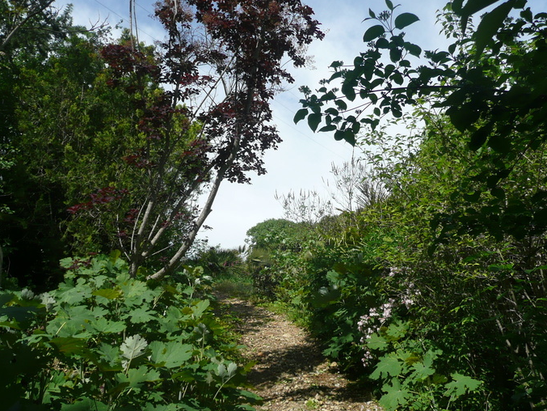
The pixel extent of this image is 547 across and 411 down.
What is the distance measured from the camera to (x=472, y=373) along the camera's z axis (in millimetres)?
3370

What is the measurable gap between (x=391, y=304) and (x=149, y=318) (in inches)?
86.7

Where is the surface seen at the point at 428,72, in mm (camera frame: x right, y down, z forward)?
(562, -481, 1587)

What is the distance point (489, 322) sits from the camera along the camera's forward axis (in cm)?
333

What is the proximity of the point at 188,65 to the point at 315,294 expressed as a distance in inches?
125

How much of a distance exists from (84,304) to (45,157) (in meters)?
6.00

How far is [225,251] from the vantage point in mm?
13638

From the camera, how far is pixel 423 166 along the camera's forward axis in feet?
11.2

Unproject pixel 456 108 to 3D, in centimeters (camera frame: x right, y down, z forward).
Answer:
(57, -30, 136)

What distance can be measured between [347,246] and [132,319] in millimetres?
3728

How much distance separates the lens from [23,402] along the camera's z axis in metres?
0.82

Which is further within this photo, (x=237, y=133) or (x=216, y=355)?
(x=237, y=133)

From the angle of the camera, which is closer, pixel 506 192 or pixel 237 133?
pixel 506 192

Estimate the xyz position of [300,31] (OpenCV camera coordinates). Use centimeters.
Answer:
(35, -219, 554)

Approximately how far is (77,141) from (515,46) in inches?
325

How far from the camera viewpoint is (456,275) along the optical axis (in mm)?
3218

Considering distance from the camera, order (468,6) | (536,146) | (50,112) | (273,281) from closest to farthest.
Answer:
(468,6), (536,146), (50,112), (273,281)

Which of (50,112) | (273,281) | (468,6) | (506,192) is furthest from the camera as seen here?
(273,281)

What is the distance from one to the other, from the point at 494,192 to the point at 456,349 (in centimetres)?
216

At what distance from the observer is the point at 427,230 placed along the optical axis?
315cm

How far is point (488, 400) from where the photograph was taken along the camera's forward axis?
3084 mm

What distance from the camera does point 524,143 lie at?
6.55ft

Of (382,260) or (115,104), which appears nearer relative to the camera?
(382,260)
